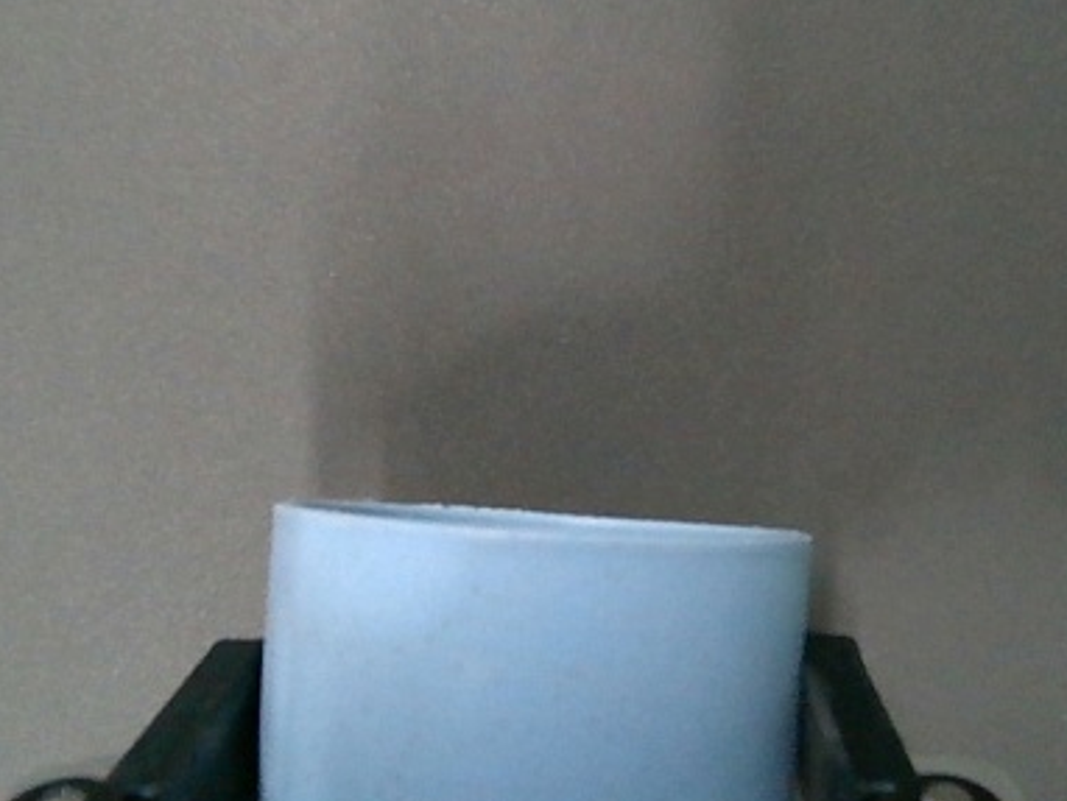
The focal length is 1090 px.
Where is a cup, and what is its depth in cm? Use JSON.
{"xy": [529, 713], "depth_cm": 11.6}
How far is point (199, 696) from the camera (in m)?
0.136
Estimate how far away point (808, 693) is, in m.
0.141
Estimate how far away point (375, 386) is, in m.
0.195
